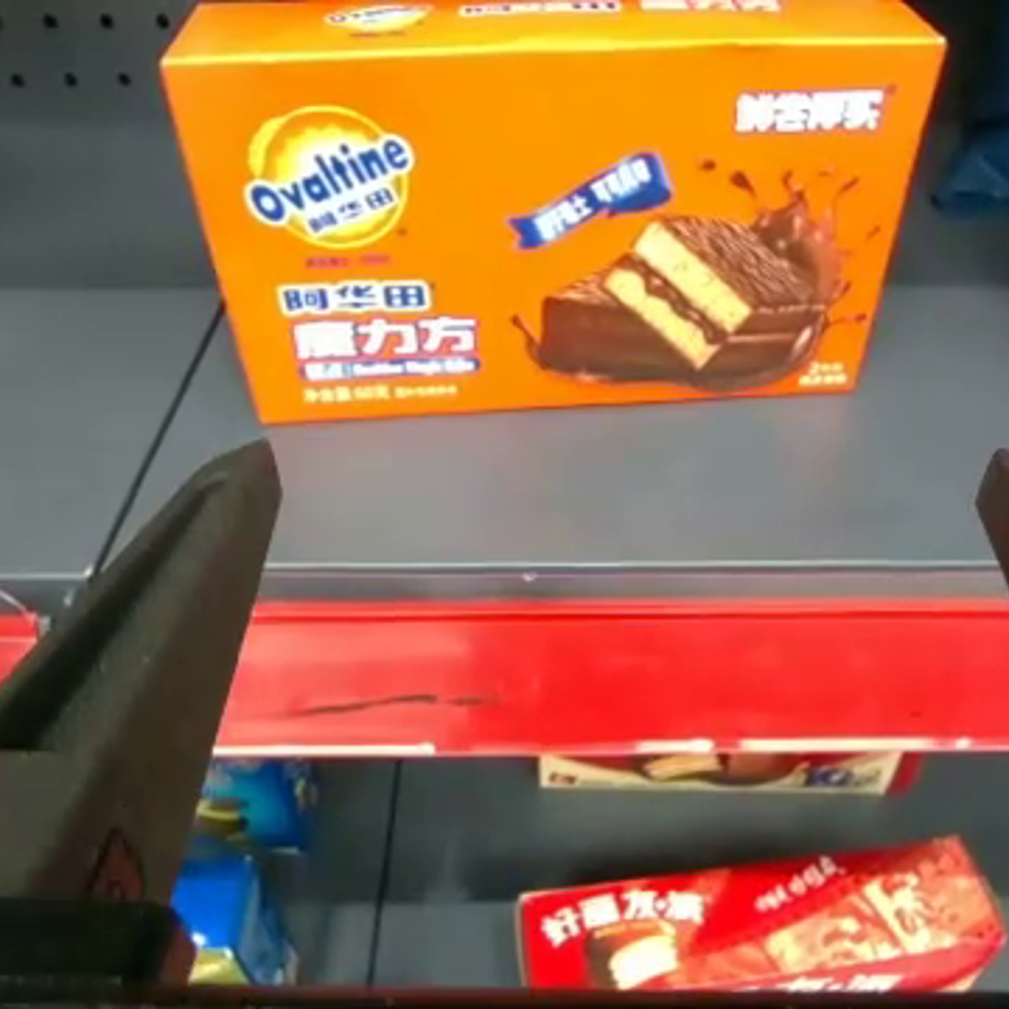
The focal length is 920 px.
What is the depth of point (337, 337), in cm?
25.3
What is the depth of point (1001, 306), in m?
0.33
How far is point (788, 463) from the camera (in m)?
0.27
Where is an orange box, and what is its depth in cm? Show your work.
Position in the image: (550, 194)
Opposite edges: (200, 213), (901, 213)
Span in the image = 901 - 200 = 701 px
Actual span ≈ 18.7 cm
Depth = focal length · actual span / span in the image = 920 · 18.7 / 701 = 24.5 cm
